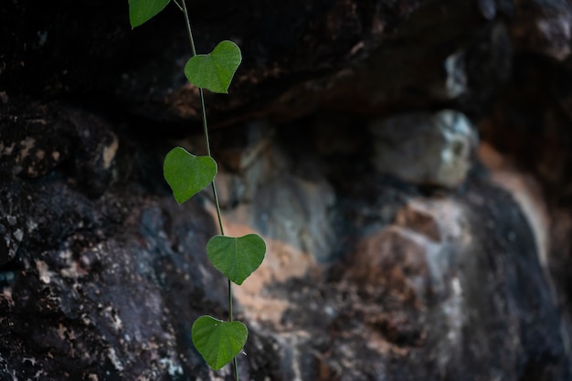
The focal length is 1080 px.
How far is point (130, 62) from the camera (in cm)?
87.7
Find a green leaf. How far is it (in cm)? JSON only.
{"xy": [187, 173], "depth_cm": 68.2}
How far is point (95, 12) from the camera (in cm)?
83.3
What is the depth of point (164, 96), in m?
0.895
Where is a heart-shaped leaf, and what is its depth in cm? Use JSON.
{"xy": [236, 255], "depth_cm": 68.0}
